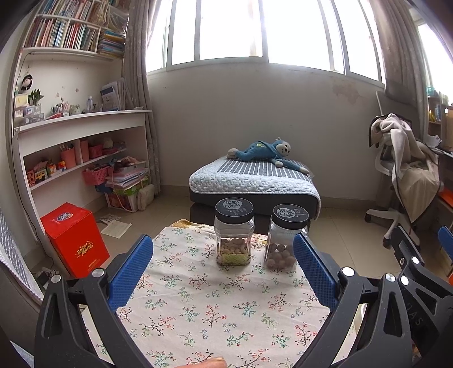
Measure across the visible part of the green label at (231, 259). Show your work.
True span: about 7.6 cm
Edges: (221, 259), (250, 259)
Apparent span = 250 - 221 = 29 px
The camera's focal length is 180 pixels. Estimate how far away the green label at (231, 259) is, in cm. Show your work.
Distance from the camera = focal length * true span / apparent span = 180 * 7.6 / 29 = 47.2 cm
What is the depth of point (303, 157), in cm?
116.2
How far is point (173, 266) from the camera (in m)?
0.436
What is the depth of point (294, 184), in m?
0.654
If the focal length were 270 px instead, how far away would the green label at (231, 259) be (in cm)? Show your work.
Distance from the camera = focal length * true span / apparent span = 270 * 7.6 / 29 = 70.8 cm
